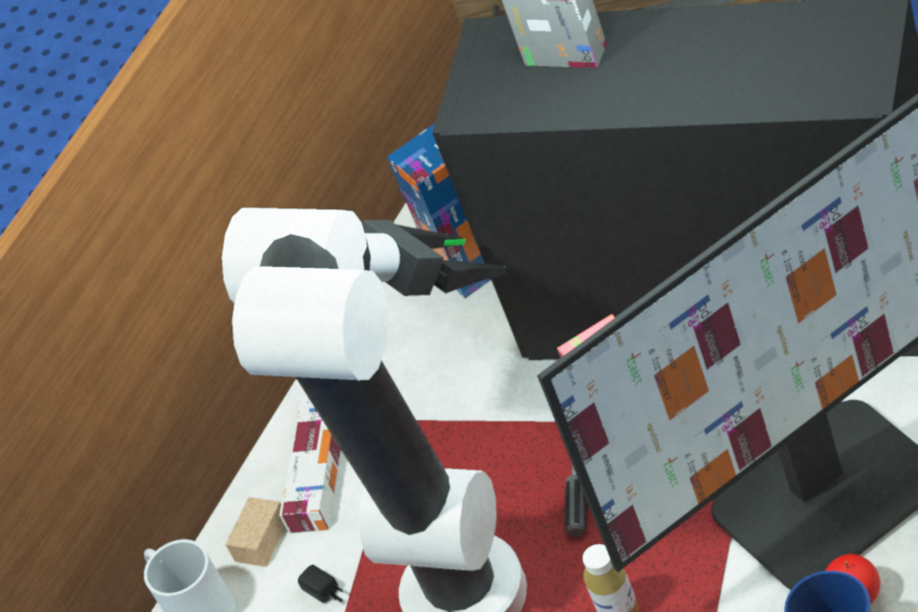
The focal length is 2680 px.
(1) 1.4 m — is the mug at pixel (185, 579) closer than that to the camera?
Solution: No
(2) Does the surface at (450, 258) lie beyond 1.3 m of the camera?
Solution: Yes
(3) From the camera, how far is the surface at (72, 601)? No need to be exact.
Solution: 3.1 m
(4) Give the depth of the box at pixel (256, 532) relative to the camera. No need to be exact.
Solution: 3.1 m
